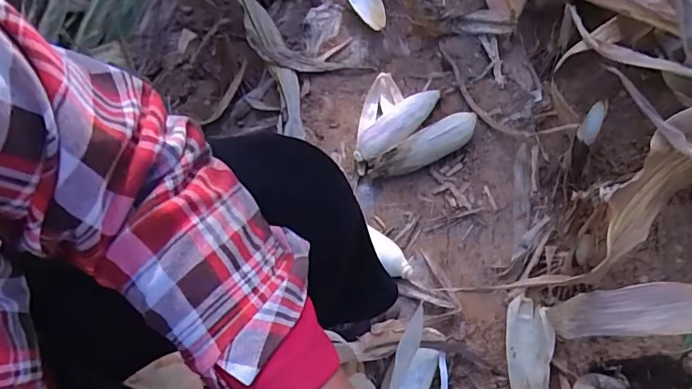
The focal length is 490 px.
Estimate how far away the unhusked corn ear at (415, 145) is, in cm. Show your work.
Opposite edges: (367, 174), (476, 119)
True size ~ 22.1 cm
Size in pixels = sqrt((476 - 367)**2 + (174 - 119)**2) = 122 px
Depth = focal length * true size / size in pixels = 490 * 22.1 / 122 = 88.8 cm
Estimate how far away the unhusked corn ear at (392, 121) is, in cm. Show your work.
Opposite edges: (354, 154), (440, 94)
True size ~ 19.4 cm
Size in pixels = sqrt((440 - 354)**2 + (154 - 94)**2) = 105 px
Depth = focal length * true size / size in pixels = 490 * 19.4 / 105 = 90.5 cm
